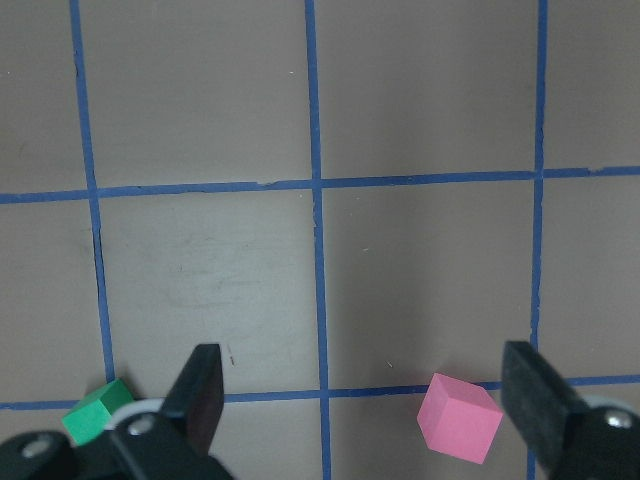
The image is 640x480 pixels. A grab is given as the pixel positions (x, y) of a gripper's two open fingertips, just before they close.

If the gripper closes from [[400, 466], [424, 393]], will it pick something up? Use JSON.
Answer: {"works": false, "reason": "slips"}

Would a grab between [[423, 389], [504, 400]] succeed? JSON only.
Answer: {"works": true}

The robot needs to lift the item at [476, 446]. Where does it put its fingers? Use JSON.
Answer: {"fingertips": [[418, 444], [451, 373]]}

